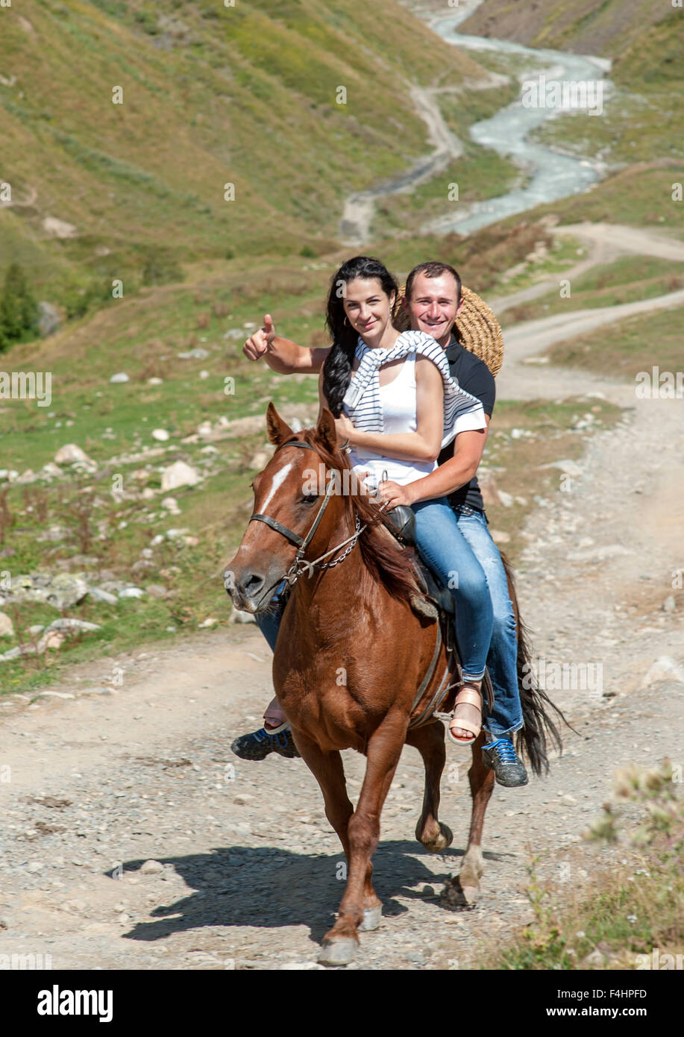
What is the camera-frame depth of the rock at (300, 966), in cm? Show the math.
Edges: (279, 966), (324, 966)
Actual size parallel to the image plane ≈ 21.7 cm
Size in the image = 324 − 279 = 45 px
Focal length ≈ 990 px
Distance from the camera = focal length × actual size ÷ size in the image = 990 × 21.7 ÷ 45 = 477.4 cm
